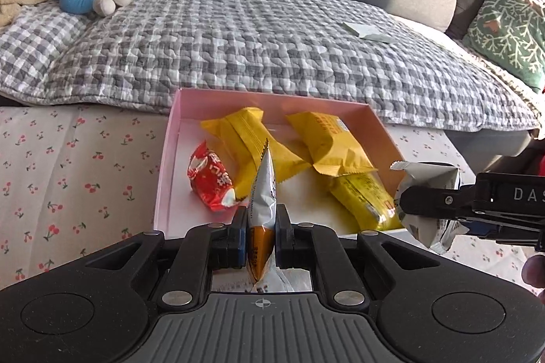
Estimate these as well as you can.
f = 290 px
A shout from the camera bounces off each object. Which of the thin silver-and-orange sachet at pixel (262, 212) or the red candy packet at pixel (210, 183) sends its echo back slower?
The red candy packet
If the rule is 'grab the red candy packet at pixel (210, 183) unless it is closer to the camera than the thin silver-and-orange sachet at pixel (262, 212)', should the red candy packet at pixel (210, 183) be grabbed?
Yes
